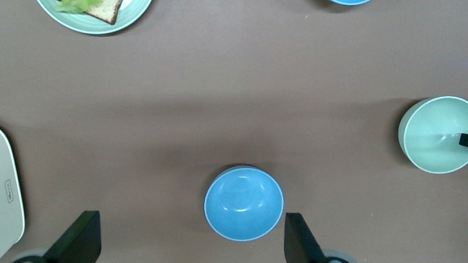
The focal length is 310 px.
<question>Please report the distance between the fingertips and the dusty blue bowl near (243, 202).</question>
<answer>42.9 centimeters</answer>
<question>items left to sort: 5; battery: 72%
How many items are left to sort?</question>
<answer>There are 5 items left to sort.</answer>
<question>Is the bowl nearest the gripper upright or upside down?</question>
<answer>Upright</answer>
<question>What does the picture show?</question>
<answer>A brownish-grey surface seen from above holds blue and mint green dishes, bread with something leafy green on a plate, and a white object at the left edge, with dark gripper fingers at the bottom.</answer>
